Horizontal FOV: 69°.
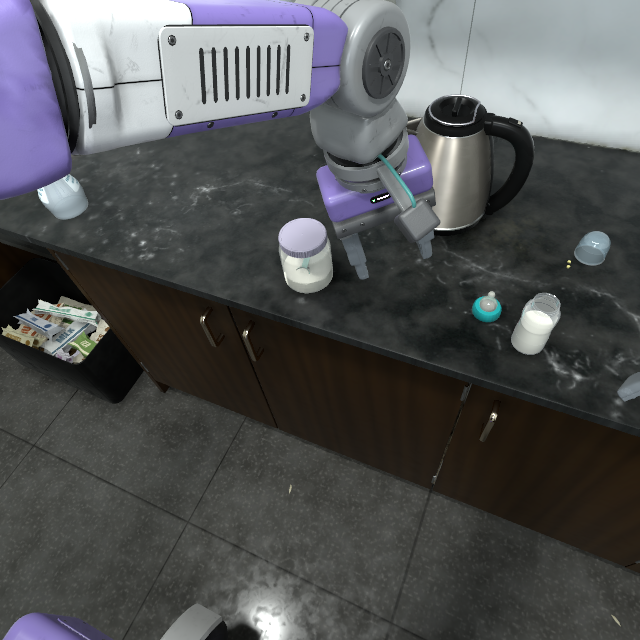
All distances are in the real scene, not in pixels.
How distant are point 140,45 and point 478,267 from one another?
0.672 metres

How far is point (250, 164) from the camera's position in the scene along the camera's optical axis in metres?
0.998

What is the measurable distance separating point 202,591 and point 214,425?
0.461 m

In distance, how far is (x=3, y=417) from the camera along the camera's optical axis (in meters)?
1.577

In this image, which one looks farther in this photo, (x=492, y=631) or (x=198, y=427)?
(x=198, y=427)

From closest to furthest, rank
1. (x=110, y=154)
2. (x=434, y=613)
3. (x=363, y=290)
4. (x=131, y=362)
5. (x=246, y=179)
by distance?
(x=363, y=290), (x=246, y=179), (x=110, y=154), (x=434, y=613), (x=131, y=362)

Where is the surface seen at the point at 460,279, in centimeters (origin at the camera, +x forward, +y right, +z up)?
(76.8, 23.0, 6.6)

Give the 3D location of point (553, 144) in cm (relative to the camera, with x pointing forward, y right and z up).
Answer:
(94.8, 47.2, 35.5)

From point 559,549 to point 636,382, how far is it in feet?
3.445

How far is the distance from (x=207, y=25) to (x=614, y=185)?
0.885 m

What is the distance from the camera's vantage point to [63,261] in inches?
41.00

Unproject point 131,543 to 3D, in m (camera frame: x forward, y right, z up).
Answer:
(1.307, -0.526, -0.623)

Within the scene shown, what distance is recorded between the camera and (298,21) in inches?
9.97

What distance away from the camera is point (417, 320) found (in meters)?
0.728

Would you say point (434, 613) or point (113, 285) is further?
point (434, 613)

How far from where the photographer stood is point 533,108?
3.052 ft

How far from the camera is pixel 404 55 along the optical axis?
0.314 metres

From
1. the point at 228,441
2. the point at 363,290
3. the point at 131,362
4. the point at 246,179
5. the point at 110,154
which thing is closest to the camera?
the point at 363,290

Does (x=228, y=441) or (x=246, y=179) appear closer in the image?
(x=246, y=179)

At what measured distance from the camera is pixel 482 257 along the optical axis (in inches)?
31.14

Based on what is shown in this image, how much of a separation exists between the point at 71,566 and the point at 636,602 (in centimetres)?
145.2

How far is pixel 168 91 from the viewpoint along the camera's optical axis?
0.217 m

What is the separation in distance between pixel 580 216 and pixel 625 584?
3.079ft
